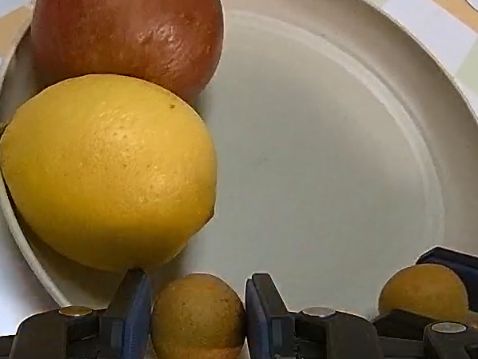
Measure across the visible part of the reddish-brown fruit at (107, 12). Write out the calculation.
Real span: about 6.2 cm
Opposite edges: (34, 6), (224, 23)
Span in the image = sqrt((224 - 34)^2 + (23 - 6)^2) = 191 px
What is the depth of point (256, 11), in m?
0.265
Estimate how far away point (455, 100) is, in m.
0.246
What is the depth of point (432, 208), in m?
0.232
